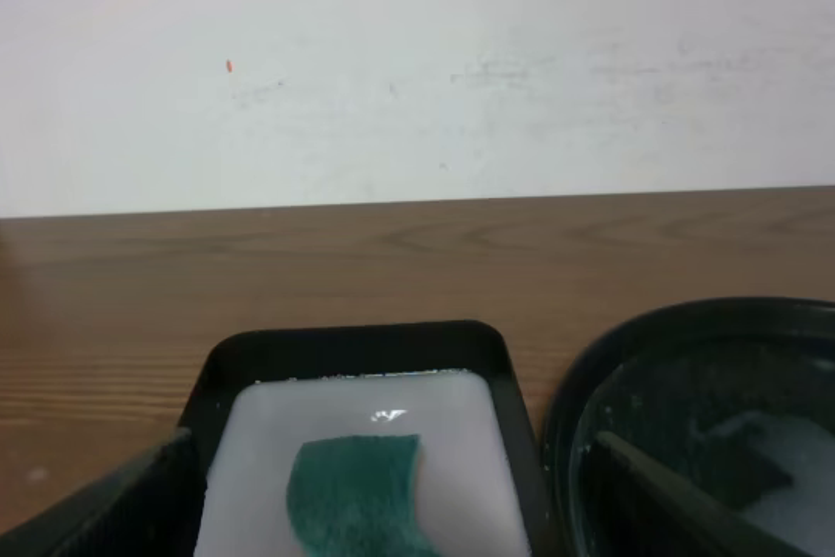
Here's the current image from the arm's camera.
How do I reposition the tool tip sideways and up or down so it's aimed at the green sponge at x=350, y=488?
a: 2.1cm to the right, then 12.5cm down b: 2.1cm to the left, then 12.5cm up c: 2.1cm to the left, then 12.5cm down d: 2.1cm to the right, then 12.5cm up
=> c
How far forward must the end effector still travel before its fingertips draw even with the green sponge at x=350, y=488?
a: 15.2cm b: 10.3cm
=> b
